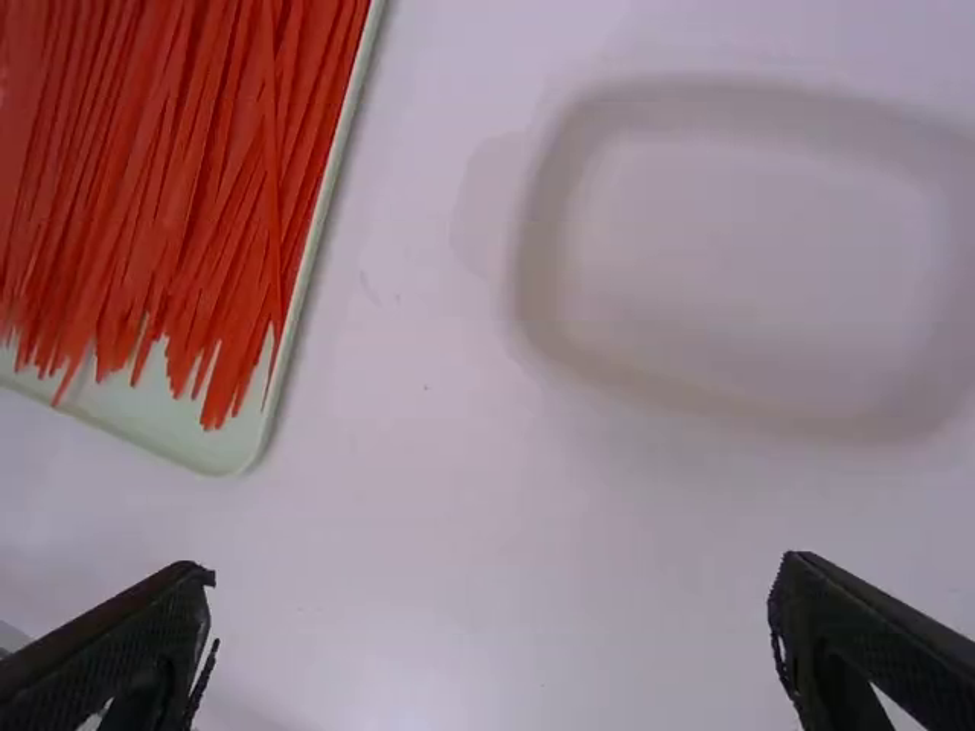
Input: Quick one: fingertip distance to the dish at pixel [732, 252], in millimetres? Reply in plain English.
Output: The distance from the fingertips to the dish is 222mm.
